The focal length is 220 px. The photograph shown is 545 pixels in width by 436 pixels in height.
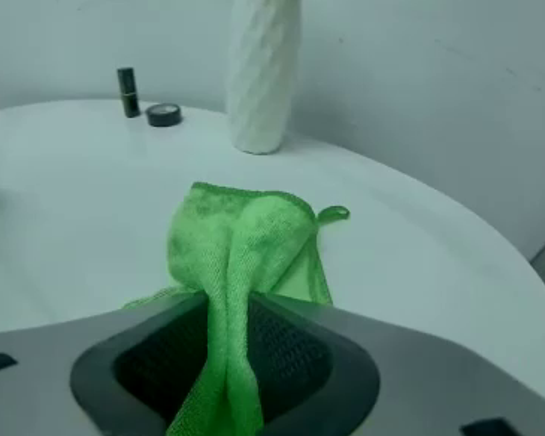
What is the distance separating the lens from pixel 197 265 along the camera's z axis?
120mm

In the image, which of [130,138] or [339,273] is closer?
[339,273]

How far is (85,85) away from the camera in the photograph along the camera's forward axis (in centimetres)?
29.8

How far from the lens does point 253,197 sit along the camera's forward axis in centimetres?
14.1

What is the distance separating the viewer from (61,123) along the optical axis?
24.0 centimetres

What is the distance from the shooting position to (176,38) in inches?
10.32

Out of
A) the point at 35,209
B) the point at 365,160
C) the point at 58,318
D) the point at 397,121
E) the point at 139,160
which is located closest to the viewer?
the point at 58,318

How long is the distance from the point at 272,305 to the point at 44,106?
0.55m

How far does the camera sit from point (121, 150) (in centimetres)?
21.4

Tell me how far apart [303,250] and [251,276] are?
1.52 inches

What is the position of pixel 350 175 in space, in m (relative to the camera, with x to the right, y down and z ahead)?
(0.087, -0.045, 0.247)

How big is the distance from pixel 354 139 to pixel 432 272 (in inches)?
10.81

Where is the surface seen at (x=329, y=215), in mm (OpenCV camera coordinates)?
(48, -1, 193)

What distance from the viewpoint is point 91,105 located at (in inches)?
11.53

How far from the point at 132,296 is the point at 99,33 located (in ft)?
1.43

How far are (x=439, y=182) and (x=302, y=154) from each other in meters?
0.36

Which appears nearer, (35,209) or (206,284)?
(206,284)

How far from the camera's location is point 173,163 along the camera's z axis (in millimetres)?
212

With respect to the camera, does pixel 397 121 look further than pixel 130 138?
Yes

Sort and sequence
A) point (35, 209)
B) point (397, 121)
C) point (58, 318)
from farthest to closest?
point (397, 121) → point (35, 209) → point (58, 318)

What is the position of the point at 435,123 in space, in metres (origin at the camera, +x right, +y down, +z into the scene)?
(0.297, -0.157, 0.349)

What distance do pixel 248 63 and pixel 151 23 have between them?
0.792 ft

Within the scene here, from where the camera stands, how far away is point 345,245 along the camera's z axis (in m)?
0.18
